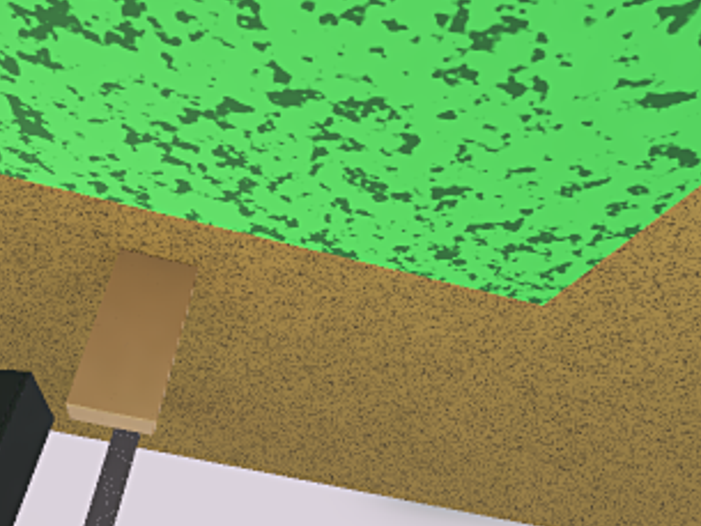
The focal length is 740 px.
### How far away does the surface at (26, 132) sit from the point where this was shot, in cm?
37.0 centimetres

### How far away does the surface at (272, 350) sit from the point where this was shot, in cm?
251.4 centimetres

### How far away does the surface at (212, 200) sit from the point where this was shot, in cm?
40.8 centimetres

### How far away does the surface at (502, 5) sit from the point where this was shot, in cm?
25.0 centimetres

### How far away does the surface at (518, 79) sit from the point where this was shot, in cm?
28.4 centimetres

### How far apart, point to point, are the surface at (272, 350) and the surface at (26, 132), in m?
2.173 metres

